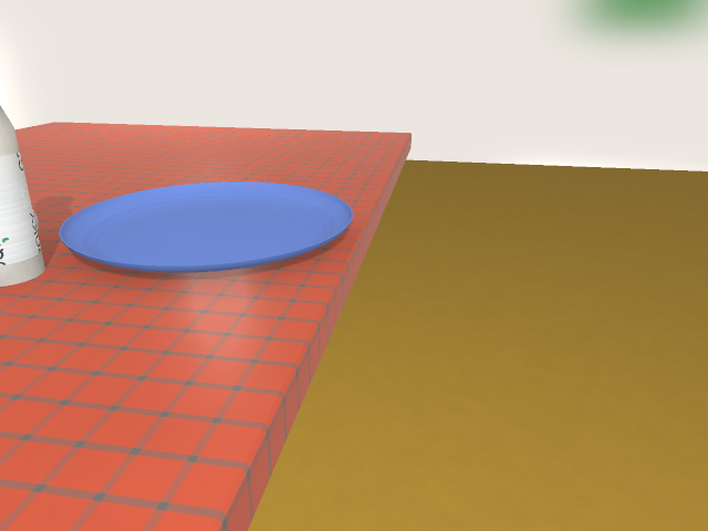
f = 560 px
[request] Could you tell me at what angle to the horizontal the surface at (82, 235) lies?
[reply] 23 deg
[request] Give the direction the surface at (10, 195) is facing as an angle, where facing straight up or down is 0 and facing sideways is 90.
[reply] 90 deg
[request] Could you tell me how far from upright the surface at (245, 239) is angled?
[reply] 90 deg
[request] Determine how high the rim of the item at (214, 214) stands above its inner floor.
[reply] 0.6in
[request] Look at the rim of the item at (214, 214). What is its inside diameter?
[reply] 9.3in
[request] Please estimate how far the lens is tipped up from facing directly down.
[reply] 68 deg
